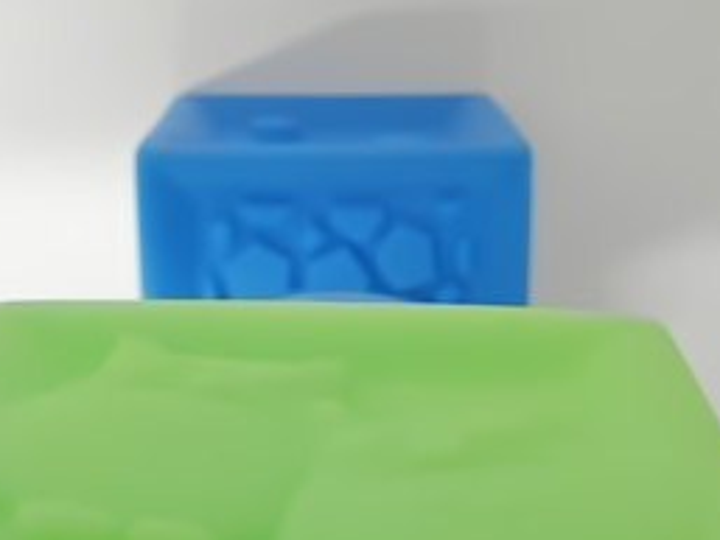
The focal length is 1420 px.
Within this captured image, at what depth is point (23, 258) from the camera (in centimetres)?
24.8

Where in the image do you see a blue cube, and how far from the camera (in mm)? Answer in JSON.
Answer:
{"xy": [337, 197], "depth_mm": 196}

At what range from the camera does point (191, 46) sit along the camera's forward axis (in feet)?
0.783

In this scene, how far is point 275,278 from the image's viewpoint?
0.199 metres

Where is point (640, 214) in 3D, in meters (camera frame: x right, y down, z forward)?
(0.048, -0.010, 0.246)

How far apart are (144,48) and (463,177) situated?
2.81 inches

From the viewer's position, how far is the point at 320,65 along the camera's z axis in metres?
0.240

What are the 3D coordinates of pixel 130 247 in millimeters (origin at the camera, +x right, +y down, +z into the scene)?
(-40, -4, 248)

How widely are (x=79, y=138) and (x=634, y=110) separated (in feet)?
0.309

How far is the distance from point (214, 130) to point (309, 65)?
36 mm

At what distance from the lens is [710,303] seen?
9.86 inches

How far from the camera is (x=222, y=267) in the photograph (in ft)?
0.651

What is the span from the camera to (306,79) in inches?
9.45

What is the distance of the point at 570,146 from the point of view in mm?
243

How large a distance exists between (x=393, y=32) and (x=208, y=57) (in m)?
0.031
